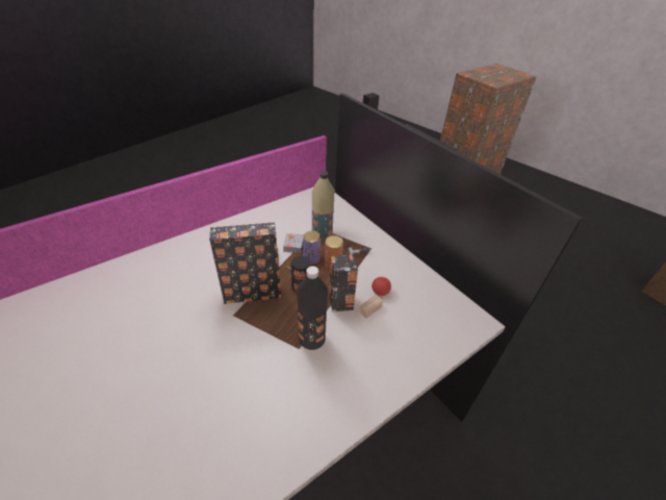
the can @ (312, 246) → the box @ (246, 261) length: 1 foot
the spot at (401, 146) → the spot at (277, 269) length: 2 feet
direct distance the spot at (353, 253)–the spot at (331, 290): 1 foot
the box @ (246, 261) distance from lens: 4 feet
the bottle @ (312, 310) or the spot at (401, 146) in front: the bottle @ (312, 310)
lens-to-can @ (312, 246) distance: 5 feet
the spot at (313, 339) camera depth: 4 feet
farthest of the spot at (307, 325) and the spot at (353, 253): the spot at (353, 253)
